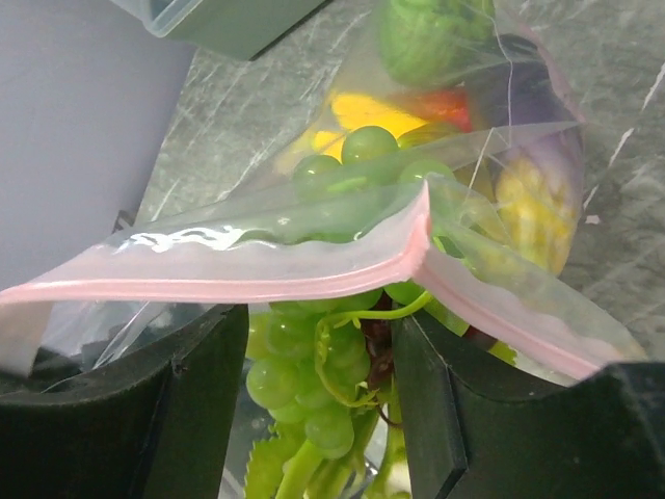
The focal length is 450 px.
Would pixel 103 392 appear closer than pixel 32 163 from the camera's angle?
Yes

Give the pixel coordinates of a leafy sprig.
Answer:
(266, 466)

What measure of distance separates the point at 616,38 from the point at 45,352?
36.2cm

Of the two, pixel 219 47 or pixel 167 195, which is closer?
pixel 219 47

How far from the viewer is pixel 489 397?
61mm

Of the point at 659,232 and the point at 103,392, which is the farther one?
the point at 659,232

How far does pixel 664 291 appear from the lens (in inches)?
10.65

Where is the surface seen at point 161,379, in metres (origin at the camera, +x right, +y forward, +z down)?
(-0.030, 0.080, 0.023)

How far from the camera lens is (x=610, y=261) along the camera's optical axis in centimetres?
28.9

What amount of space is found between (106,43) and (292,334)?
0.54 m

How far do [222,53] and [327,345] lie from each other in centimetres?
43.5

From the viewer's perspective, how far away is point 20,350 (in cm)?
9.8

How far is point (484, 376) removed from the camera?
0.08 metres

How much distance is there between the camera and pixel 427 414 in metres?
0.09

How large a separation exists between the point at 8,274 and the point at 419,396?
67.2 cm

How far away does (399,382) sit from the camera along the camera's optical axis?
5.14 inches

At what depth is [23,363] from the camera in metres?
0.10

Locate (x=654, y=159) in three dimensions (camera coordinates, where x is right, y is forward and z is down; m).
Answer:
(0.203, 0.279, -0.057)
